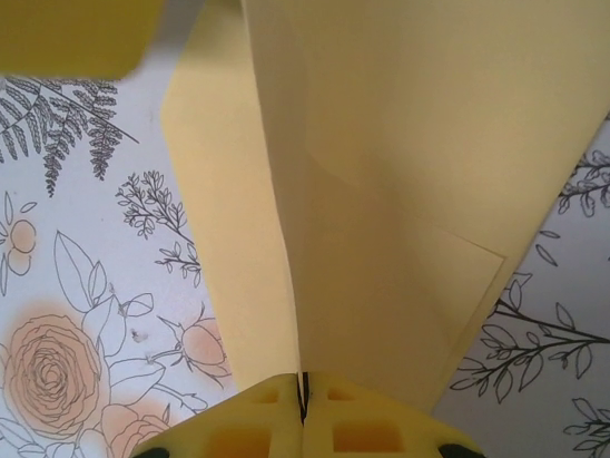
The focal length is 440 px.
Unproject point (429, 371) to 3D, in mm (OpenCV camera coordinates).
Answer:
(28, 32, 99)

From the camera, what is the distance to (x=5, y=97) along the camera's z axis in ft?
0.45

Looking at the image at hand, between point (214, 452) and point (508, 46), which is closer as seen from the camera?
point (214, 452)

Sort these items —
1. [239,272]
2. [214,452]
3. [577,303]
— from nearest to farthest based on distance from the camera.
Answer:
1. [214,452]
2. [577,303]
3. [239,272]

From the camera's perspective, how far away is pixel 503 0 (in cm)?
9.3

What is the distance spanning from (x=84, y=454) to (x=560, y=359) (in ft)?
0.43

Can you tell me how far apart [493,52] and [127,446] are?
139 mm

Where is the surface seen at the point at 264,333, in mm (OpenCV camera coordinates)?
(-10, 27, 111)

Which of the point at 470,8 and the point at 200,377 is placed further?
the point at 200,377

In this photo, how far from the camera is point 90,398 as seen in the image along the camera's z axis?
4.99 inches

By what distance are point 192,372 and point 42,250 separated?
6.1 cm

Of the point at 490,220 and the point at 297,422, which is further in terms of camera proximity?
the point at 490,220

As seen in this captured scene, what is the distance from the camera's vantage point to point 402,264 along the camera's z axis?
100 mm

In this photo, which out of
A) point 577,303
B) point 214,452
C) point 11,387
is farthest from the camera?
point 11,387

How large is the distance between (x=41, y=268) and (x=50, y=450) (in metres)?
0.06

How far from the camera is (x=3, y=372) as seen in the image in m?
0.14

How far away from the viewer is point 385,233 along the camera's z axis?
0.10 m

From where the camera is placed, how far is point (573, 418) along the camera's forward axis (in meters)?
0.09

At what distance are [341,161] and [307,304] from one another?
3.6 cm

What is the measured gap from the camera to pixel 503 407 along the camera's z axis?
9.5 cm

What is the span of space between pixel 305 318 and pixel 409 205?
0.120ft

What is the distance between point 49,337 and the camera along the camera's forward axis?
0.13m

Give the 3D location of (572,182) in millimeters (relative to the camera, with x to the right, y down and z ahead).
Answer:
(56, -10, 91)
